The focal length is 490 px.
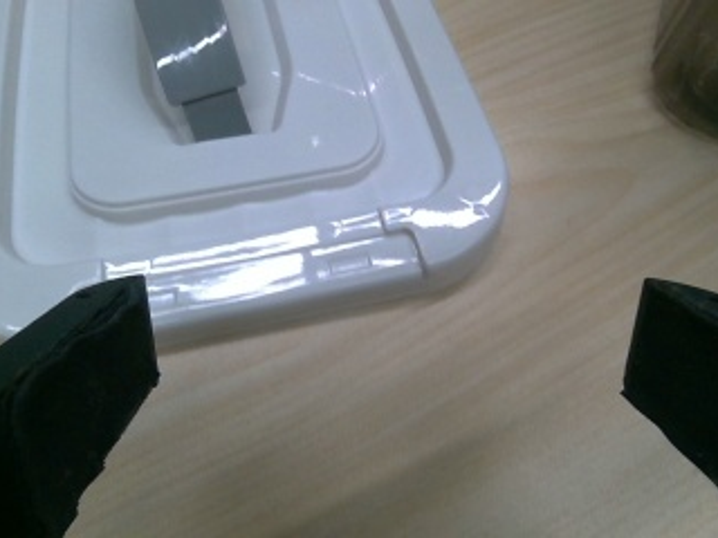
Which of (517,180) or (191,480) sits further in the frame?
(517,180)

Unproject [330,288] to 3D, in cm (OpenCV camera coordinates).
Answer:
(-0.8, 0.5, 13.5)

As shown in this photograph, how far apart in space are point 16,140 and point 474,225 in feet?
0.485

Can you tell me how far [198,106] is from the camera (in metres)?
0.148

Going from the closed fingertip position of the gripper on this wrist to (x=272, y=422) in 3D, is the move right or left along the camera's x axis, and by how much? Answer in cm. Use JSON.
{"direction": "left", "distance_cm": 2.9}

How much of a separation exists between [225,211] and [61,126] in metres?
0.066

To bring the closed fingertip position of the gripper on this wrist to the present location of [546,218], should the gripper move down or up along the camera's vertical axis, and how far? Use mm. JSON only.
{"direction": "up", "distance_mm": 24}

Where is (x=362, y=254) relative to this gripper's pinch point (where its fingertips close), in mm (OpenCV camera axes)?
(-6, -12, 26)

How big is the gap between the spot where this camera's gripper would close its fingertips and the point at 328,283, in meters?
0.026

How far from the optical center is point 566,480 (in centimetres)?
12.6

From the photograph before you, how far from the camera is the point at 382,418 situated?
0.426 ft

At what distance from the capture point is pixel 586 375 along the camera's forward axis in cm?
13.9

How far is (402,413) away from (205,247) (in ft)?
0.237

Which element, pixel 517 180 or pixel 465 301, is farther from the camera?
pixel 517 180

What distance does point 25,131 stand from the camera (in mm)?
156

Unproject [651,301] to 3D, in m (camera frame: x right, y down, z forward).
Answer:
(0.049, 0.005, 0.082)

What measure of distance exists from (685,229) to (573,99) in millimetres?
63

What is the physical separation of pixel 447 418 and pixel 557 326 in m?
0.044

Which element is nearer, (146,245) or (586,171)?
(146,245)

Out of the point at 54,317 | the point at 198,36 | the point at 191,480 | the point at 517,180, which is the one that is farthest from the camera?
the point at 517,180

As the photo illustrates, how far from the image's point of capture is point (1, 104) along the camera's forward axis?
156 millimetres

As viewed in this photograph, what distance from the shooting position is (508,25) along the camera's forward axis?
20.5cm

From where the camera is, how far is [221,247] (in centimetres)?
13.9

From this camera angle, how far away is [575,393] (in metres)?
0.137

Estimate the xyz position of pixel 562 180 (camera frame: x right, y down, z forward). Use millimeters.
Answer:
(70, -31, 170)

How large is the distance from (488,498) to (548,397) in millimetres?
32

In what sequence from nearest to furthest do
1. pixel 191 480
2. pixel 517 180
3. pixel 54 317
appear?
1. pixel 54 317
2. pixel 191 480
3. pixel 517 180
